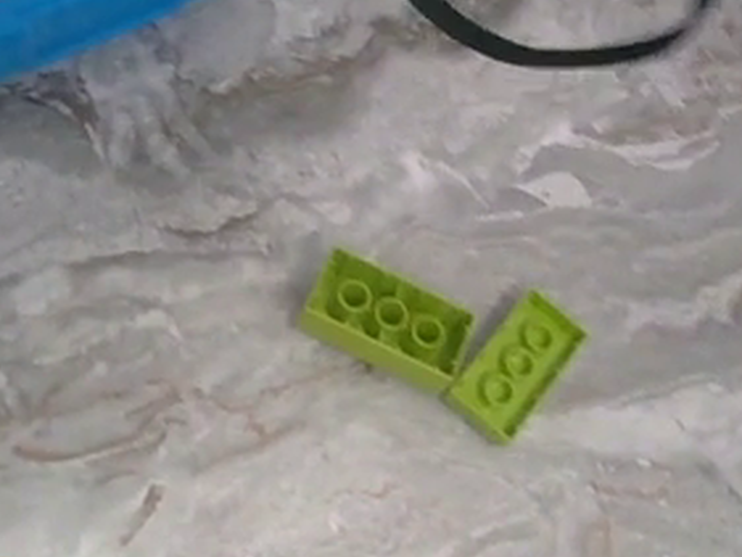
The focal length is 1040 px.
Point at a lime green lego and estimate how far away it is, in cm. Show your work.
Position in the image: (368, 310)
Opposite edges: (317, 287), (460, 355)
Size in pixels = √((460 − 317)² + (355 − 287)²) = 158 px
Physical size ≈ 6.3 cm
Depth = focal length × physical size ÷ size in pixels = 1040 × 6.3 ÷ 158 = 41.5 cm
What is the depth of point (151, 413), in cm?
38.1
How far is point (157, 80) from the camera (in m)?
0.448
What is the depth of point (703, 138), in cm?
52.5
